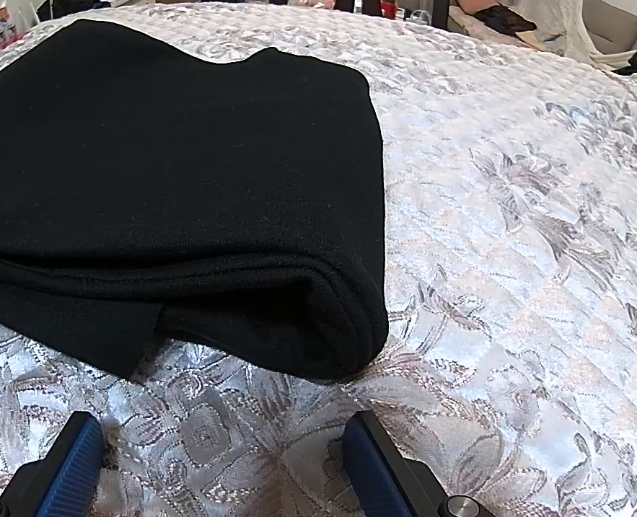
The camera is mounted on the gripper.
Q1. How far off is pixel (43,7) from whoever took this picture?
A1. 167.9 cm

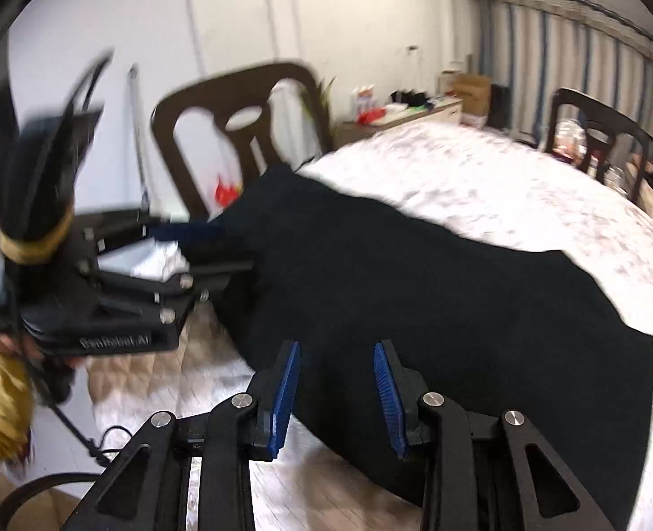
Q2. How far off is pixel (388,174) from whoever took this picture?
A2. 34.3 cm

